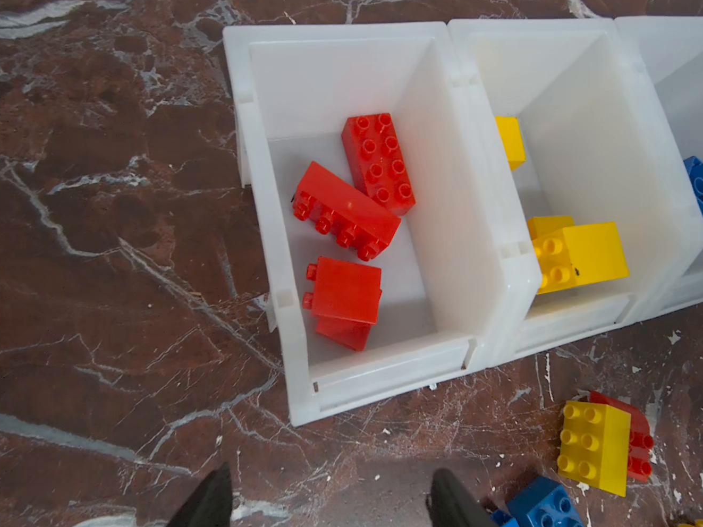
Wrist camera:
**distance camera the blue plastic brick near x=543, y=509
Tell me briefly.**
Close to 8.7 inches.

**How much lateral travel brings the tool tip in line with the blue plastic brick near x=543, y=509? Tell me briefly.**
Best guess: 5.2 inches right.

**Looking at the image, is the small yellow lego near x=596, y=425 situated on the gripper's left or right? Tell me briefly.**
Confirmed: right.

**What two moves in the plane normal to the approach direction would put the TCP in line with the red lego near x=380, y=175? Tell me briefly.**
1.4 inches right and 1.7 inches up, then it's aligned.

**In image space from the wrist cam, does the gripper go up or down toward the blue plastic brick near x=543, y=509? Tell me briefly.**
Down.

